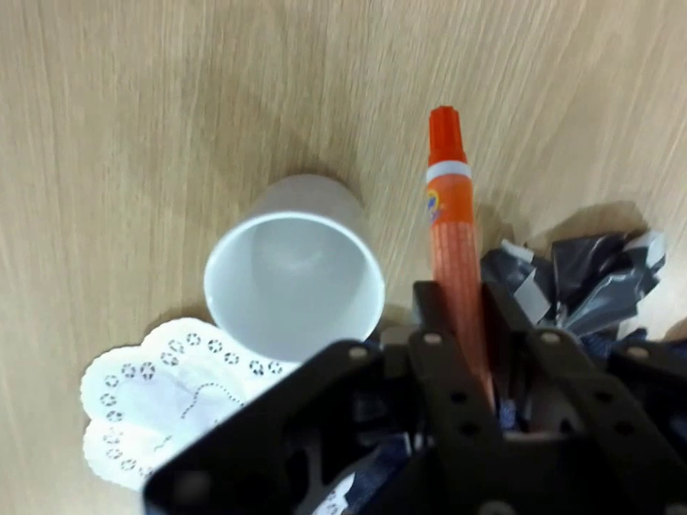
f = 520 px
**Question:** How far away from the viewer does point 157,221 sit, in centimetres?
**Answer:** 35.8 cm.

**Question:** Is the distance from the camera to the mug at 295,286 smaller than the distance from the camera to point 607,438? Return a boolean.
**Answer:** False

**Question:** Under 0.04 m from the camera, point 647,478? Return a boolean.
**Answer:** False

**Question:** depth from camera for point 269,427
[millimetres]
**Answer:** 96 mm.

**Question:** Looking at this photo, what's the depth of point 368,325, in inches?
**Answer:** 11.3 in.

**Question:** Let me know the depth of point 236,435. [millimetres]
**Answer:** 94 mm.

